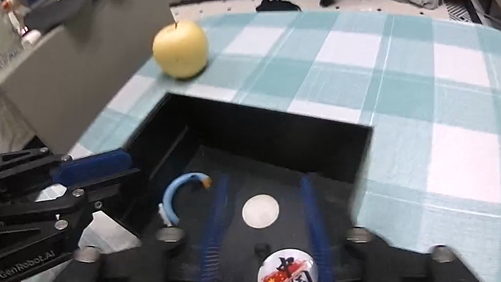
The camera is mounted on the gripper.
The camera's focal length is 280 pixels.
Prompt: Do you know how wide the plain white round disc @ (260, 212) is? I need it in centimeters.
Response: 3.0 cm

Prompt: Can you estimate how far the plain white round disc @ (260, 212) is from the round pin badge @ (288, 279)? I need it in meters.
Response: 0.062 m

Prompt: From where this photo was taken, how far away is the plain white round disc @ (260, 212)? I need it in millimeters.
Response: 212 mm

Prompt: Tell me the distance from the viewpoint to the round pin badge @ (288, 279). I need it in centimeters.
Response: 16.4 cm

